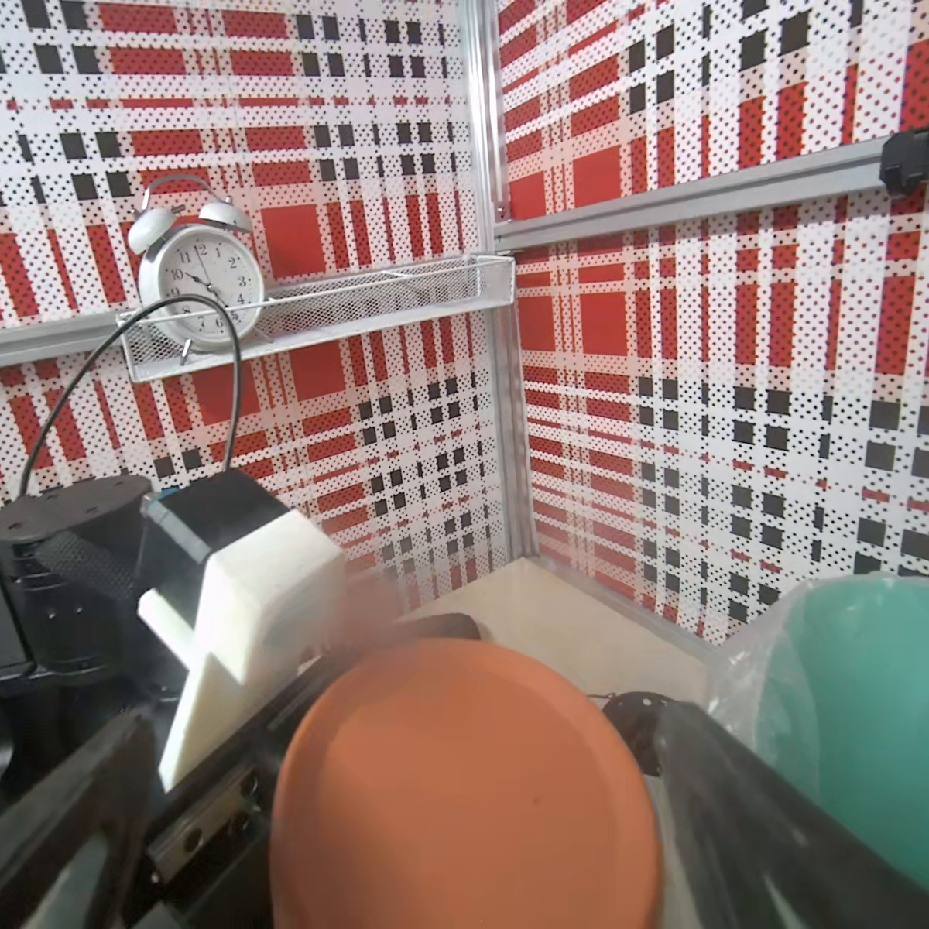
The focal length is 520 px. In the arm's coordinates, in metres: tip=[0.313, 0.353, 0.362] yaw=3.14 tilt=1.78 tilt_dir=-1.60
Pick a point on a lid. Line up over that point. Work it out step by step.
Lid: at (466, 789)
Where the gripper would land: (422, 879)
Offset right in the picture ≈ 0.011 m
Offset up in the picture ≈ 0.018 m
Picture right, in the arm's axes = (cos(yaw), sin(yaw)) = (cos(3.14), sin(3.14)) = (-1.000, 0.002)
Picture up, in the arm's axes = (-sin(yaw), cos(yaw)) = (-0.002, -1.000)
Move = offset right × picture right + offset up × picture up = 0.011 × (-1.000, 0.002) + 0.018 × (-0.002, -1.000) = (-0.011, -0.018) m
Target = tip + move = (0.313, 0.353) + (-0.011, -0.018) = (0.302, 0.335) m
Length of the move = √((-0.011)² + (-0.018)²) = 0.021 m
Lined up to begin with (within 0.02 m)? 0.021 ≥ 0.02, so no
